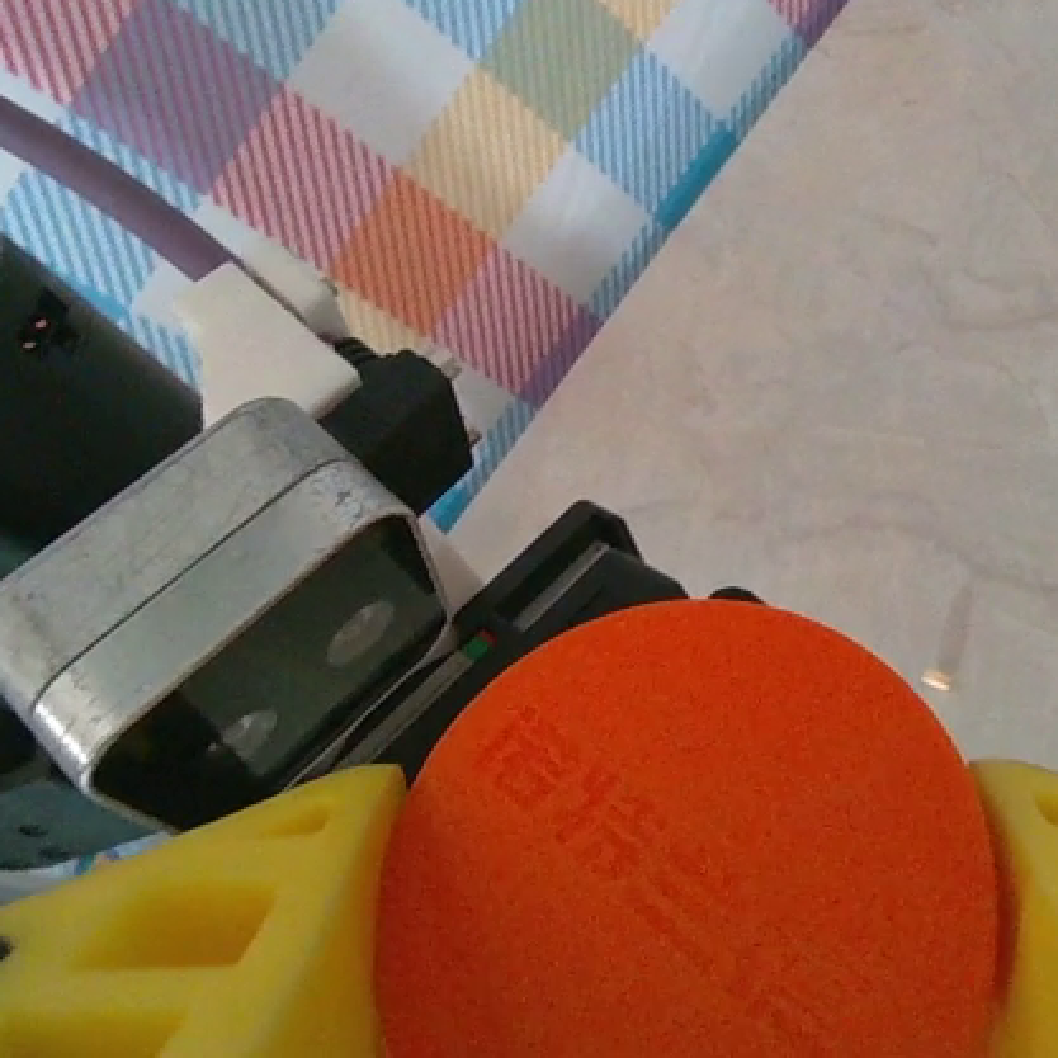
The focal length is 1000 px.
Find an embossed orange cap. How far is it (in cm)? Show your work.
Location: (696, 835)
Opposite edges: (397, 829), (985, 829)
Size in the image = 985 - 397 = 588 px
Real size ~ 4.7 cm
Depth = focal length * real size / size in the image = 1000 * 4.7 / 588 = 8.0 cm
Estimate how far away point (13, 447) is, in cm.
16.2
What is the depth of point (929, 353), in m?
0.485
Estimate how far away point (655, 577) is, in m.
0.168
